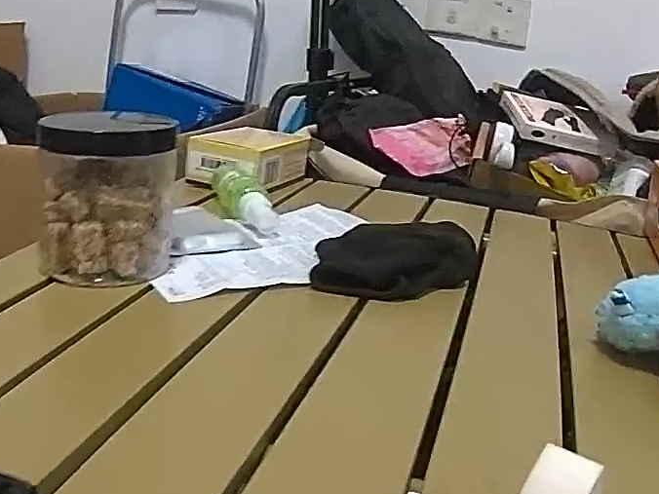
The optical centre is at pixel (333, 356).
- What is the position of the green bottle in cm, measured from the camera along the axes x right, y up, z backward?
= (-5.8, 10.8, -53.4)
